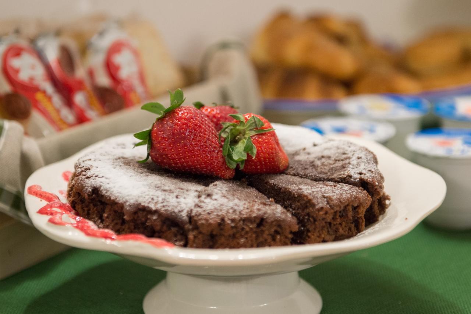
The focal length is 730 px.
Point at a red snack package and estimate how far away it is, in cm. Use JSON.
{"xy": [68, 75], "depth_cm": 56.9}
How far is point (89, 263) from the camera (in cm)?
47.7
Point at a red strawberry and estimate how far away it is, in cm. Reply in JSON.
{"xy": [183, 140], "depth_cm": 38.7}
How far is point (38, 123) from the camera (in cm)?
52.3
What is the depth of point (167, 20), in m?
0.742
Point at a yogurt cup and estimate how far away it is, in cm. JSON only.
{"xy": [353, 127], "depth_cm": 60.9}
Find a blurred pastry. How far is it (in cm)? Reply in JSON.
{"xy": [301, 48], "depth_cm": 74.3}
